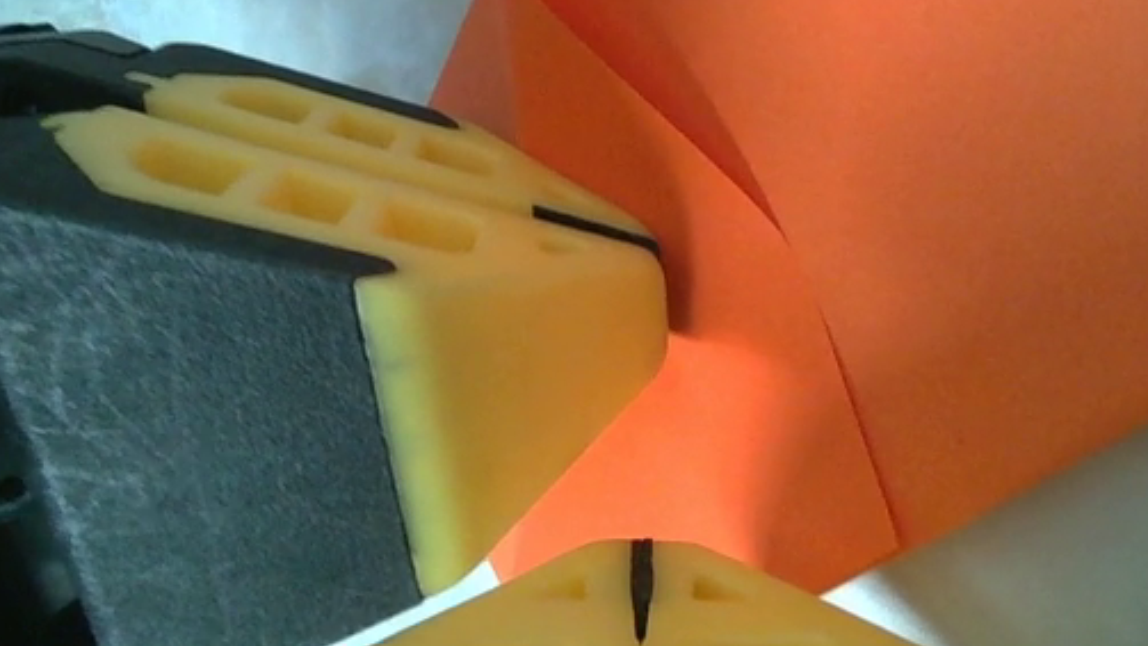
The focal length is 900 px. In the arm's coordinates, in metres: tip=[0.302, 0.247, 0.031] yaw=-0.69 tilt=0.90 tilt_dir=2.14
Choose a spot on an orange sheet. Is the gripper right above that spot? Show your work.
Orange sheet: at (950, 12)
Going straight down, the gripper lands at: (769, 530)
Error right in the image: about 0.018 m
Error up in the image: about 0.058 m
Image right, in the arm's axes = (cos(yaw), sin(yaw)) = (cos(-0.69), sin(-0.69)) = (0.771, -0.637)
Image up, in the arm's axes = (-sin(yaw), cos(yaw)) = (0.637, 0.771)
Move = error right * image right + error up * image up = 0.018 * (0.771, -0.637) + 0.058 * (0.637, 0.771) = (0.051, 0.033) m
Target = tip + move = (0.302, 0.247) + (0.051, 0.033) = (0.353, 0.280) m
Length of the move = sqrt(0.051^2 + 0.033^2) = 0.061 m
Lined up (within 0.02 m)? 0.061 >= 0.02, so no
